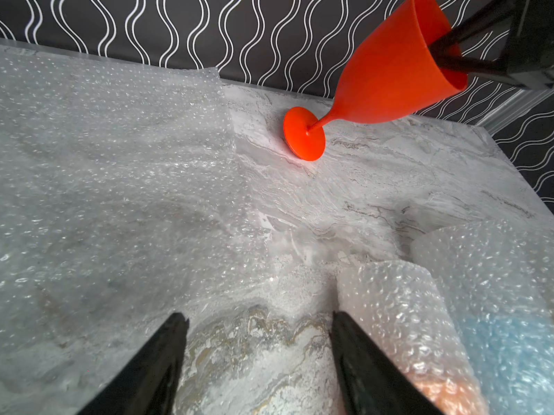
What's the forward offset of the bubble wrap near (389, 297) from the fingertips along the tool axis? Answer: About 2.7 in.
Going 3 in along the direction the fingers point: short of the bubble-wrap sheet near (91, 199) still? Reply YES or NO. Answer: YES.
can u tell if the bubble-wrap sheet near (91, 199) is left or right of gripper Answer: Left.
How far do I shift left or right to line up with the bubble wrap near (389, 297)? Answer: Right by 4.0 in.
